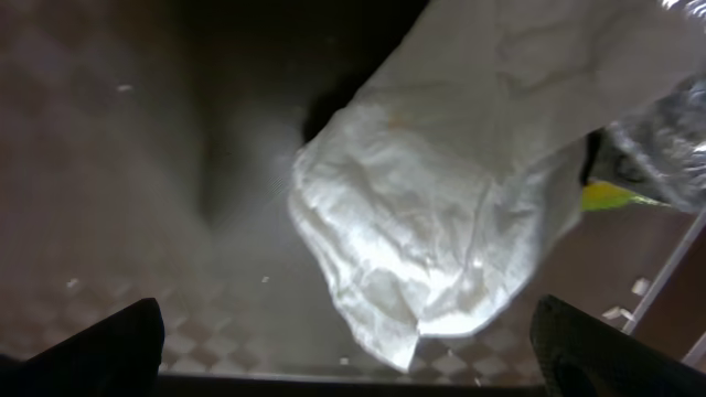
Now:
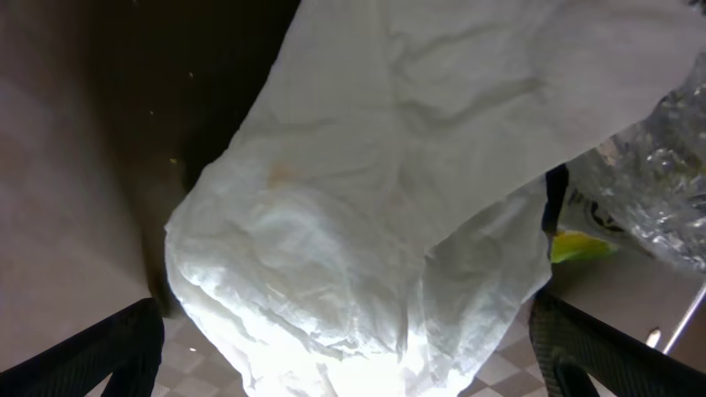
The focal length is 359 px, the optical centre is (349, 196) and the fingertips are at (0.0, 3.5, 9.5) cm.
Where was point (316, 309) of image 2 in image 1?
[411, 226]
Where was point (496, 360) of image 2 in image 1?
[530, 282]
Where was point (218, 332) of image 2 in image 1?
[321, 249]
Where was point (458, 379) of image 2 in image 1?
[502, 295]
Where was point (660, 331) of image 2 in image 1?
[644, 278]
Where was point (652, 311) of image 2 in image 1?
[644, 259]
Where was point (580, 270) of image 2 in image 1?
[602, 217]
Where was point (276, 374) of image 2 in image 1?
[360, 285]
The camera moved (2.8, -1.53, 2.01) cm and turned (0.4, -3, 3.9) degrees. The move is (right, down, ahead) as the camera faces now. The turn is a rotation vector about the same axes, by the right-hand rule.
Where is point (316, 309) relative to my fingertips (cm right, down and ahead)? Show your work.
Same point in image 1: (411, 226)
Lens distortion: small
With the camera's turn undone = (411, 226) rotated by (-0.4, 3, -3.9) degrees = (433, 224)
Shift in x = 433 − 316 = 117 px
Pixels from centre = 433 − 349 = 84 px
Depth = (focal length × move right − pixels from centre × move ahead) / shift = (359 × 2.8 − 84 × 2.01) / 117 = (1005.2 − 168.84) / 117 = 836.36 / 117 = 7.1 cm
Right of the camera = (x − centre x) × depth / focal length = (316 − 349) × 7.1 / 359 = -0.7 cm
Down from the camera = (y − centre y) × depth / focal length = (309 − 196) × 7.1 / 359 = 2.2 cm
From the fingertips = (right, down, depth) − fingertips = (-0.7, 2.2, 7.1) − (0.0, 3.5, 9.5) = (-0.7, -1.3, -2.4) cm
Between the fingers? no
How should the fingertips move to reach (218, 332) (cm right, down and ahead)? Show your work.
Same point in image 1: (321, 249)
Lens distortion: small
With the camera's turn undone = (321, 249) rotated by (-0.4, 3, -3.9) degrees = (344, 253)
Shift in x = 344 − 218 = 126 px
Pixels from centre = 344 − 349 = -5 px
Depth = (focal length × move right − pixels from centre × move ahead) / shift = (359 × 2.8 − (-5) × 2.01) / 126 = (1005.2 − (-10.05)) / 126 = 1015.25 / 126 = 8.1 cm
Right of the camera = (x − centre x) × depth / focal length = (218 − 349) × 8.1 / 359 = -3.0 cm
Down from the camera = (y − centre y) × depth / focal length = (332 − 196) × 8.1 / 359 = 3.1 cm
From the fingertips = (right, down, depth) − fingertips = (-3.0, 3.1, 8.1) − (0.0, 3.5, 9.5) = (-3.0, -0.4, -1.4) cm
Between the fingers? maybe
